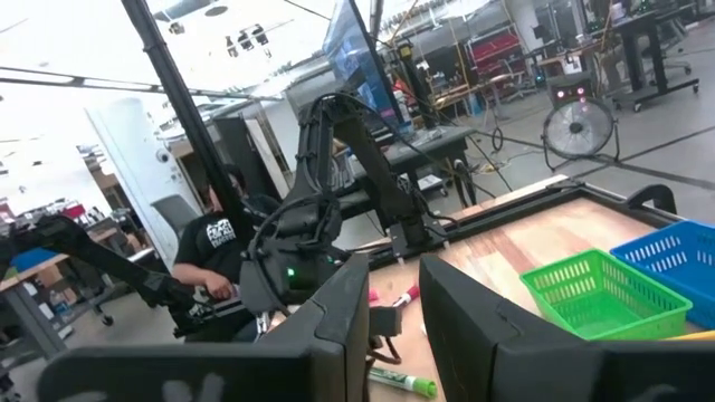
<question>Which one is deeper in the image, point (18, 359) or point (559, 302)?</question>
<answer>point (18, 359)</answer>
<question>Judging from the image, how far is point (7, 105) from point (114, 113)?</question>
<answer>approx. 3.0 feet</answer>
<question>Tell me the distance between the camera and point (318, 68).</question>
<answer>approx. 14.6 feet</answer>
<question>How far into the scene is point (7, 105), counting from the camera?</question>
<answer>approx. 11.3 feet</answer>
<question>What depth would a depth sensor at the camera report for point (545, 137)?</question>
<answer>approx. 11.1 feet</answer>
<question>camera to point (54, 118) distance pls</question>
<answer>approx. 12.0 feet</answer>
<question>Guess how far point (114, 113) is from the lens.</question>
<answer>approx. 11.8 feet</answer>
